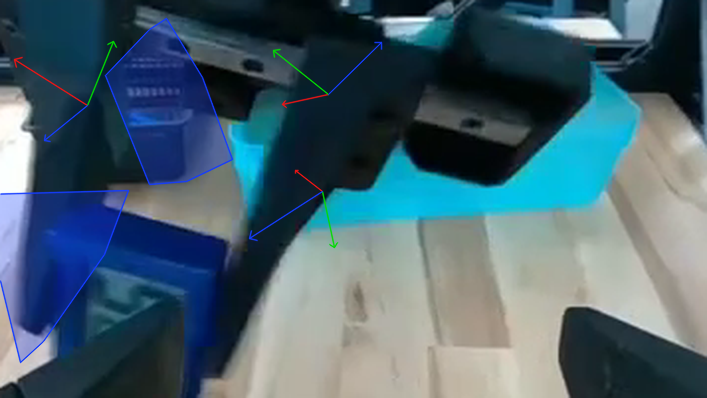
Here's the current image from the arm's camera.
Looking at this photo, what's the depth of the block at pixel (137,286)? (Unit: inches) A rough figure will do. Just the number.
5
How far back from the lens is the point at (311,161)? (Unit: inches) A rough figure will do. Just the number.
6
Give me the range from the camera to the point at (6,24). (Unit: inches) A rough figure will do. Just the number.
6
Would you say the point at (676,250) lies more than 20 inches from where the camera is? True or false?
False
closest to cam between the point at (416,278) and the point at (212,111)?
point at (212,111)
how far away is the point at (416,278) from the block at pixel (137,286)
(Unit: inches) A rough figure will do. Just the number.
11
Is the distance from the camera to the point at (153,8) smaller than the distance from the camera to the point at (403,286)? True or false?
True
